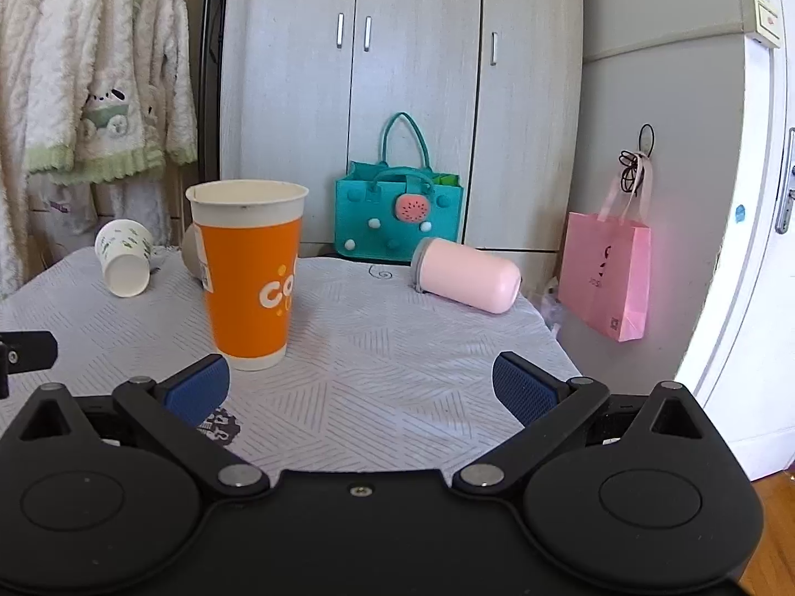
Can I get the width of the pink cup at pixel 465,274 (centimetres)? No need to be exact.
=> about 6 cm
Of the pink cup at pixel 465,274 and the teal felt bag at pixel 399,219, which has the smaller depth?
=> the pink cup
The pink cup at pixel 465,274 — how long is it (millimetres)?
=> about 124 mm
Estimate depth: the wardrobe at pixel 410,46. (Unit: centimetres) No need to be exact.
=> about 100 cm
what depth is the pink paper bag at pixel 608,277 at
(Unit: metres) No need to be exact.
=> about 0.85 m
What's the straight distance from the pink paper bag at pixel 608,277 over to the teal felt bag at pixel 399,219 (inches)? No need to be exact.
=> about 21 in
